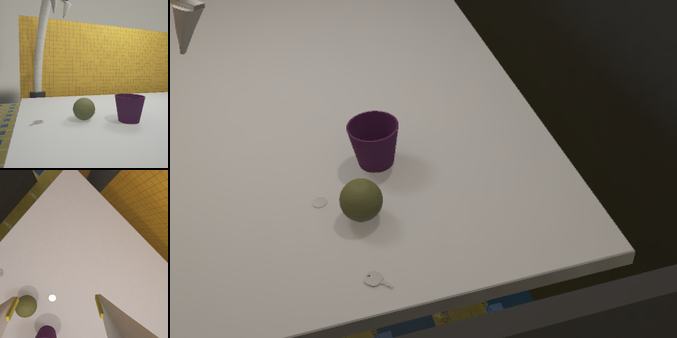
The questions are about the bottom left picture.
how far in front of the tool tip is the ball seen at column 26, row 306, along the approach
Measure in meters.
0.250 m

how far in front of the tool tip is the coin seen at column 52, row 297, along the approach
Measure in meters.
0.311 m

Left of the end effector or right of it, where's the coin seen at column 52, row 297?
left

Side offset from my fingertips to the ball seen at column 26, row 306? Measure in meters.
left by 0.112 m

